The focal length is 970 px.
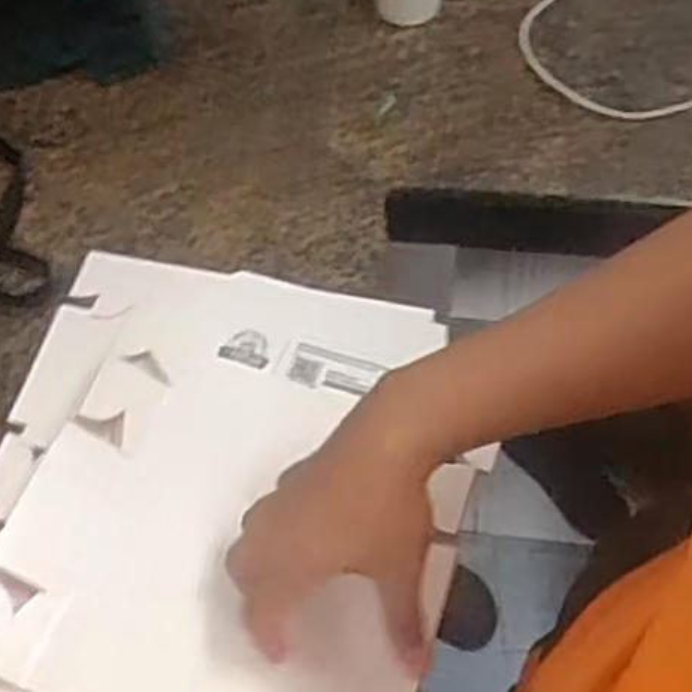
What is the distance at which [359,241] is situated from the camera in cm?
82.1

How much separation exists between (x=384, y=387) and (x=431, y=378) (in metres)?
0.03

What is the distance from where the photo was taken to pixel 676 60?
3.131 feet

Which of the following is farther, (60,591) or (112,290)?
(112,290)

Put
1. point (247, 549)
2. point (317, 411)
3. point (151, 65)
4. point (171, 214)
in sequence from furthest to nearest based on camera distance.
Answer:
point (151, 65)
point (171, 214)
point (317, 411)
point (247, 549)

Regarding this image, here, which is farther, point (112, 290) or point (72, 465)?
point (112, 290)

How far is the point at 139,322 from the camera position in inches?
28.55

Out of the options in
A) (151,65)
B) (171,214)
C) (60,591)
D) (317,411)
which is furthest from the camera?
(151,65)

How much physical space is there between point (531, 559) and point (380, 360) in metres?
0.89

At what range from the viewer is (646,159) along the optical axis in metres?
0.88

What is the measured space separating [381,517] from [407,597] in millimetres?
55

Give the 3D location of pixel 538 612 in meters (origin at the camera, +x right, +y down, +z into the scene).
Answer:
(0.288, 0.404, 1.494)

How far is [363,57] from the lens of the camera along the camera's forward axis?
3.126 ft

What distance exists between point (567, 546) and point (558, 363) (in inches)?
43.12

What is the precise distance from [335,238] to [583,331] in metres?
0.38

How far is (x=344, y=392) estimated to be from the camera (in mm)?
701

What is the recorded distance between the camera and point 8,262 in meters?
0.80

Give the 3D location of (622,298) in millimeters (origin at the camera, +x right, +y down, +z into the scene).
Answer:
(131, -23, 477)

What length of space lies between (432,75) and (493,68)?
0.06 m

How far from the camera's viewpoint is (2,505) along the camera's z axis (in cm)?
65.2

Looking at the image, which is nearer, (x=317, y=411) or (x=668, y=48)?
(x=317, y=411)

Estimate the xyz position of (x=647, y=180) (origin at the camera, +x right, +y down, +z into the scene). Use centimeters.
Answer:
(25.9, -14.4, 86.8)

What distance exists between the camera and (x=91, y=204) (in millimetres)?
838
